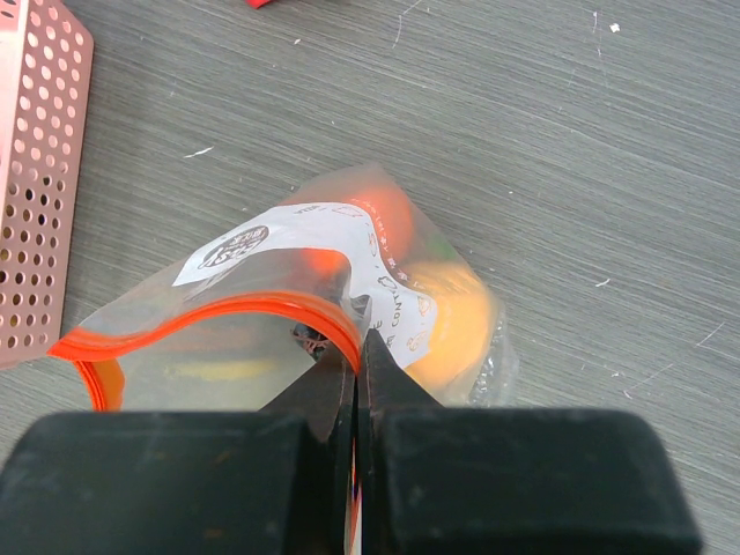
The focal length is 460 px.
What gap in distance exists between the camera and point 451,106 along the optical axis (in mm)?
369

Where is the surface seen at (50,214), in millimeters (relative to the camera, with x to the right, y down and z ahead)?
(-237, -52, 340)

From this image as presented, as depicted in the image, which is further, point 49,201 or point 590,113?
point 590,113

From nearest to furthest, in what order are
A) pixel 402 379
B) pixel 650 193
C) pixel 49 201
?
pixel 402 379 → pixel 49 201 → pixel 650 193

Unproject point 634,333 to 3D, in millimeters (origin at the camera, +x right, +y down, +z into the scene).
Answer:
(213, 40, 356)

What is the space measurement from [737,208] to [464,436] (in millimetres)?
442

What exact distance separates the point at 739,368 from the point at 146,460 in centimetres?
44.8

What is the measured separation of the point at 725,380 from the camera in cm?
35.2

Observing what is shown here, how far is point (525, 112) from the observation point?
36.8 cm

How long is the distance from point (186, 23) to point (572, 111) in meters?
0.33

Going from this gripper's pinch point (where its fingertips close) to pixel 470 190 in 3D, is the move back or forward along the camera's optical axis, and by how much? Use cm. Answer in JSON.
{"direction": "forward", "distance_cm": 21.6}

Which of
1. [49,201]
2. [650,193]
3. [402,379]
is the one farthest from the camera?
[650,193]

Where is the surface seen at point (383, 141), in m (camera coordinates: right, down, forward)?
(0.016, -0.115, 0.369)

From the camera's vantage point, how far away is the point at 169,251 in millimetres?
368

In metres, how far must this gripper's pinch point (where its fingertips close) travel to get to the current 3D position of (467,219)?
0.24

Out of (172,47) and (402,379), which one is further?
(172,47)

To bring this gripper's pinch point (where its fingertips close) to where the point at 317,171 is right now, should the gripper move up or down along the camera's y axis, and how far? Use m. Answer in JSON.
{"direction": "up", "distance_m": 0.108}

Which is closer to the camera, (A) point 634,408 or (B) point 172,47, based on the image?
(A) point 634,408

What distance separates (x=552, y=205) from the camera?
0.36 meters

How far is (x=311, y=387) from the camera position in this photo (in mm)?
94

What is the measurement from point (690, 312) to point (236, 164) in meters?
0.38

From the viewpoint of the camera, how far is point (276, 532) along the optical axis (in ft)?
0.11

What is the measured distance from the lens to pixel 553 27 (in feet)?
1.22

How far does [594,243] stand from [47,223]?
42.2 cm

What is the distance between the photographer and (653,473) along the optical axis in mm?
32

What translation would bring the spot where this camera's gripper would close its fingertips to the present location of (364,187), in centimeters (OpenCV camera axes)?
(0.3, -9.2, 20.5)

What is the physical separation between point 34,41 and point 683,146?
489 mm
